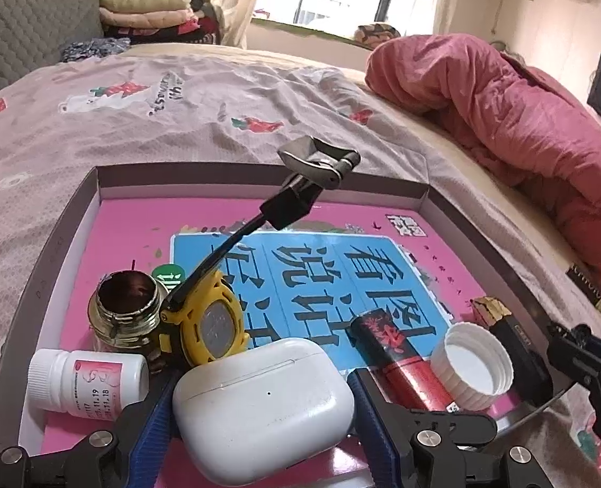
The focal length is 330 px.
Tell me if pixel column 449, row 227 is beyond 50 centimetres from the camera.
No
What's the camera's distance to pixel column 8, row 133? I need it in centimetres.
About 28.4 centimetres
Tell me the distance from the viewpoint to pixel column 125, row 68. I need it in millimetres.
About 590 millimetres
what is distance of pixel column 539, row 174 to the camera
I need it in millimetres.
About 573 millimetres
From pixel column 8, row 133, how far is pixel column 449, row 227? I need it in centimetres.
About 53.1 centimetres
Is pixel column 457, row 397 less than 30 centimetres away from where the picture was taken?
Yes
